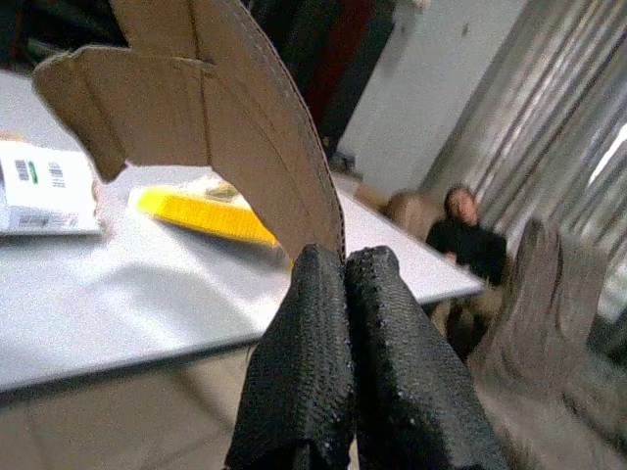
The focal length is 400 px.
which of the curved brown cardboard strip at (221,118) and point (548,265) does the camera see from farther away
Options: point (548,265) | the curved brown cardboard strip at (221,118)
point (548,265)
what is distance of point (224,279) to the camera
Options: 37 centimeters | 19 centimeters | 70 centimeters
37 centimeters
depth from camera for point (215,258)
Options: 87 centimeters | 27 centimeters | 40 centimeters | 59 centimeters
40 centimeters
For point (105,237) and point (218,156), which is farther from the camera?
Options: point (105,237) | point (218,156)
point (105,237)
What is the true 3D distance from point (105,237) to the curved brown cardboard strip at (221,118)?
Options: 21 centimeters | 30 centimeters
21 centimeters
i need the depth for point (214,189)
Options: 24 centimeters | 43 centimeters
43 centimeters
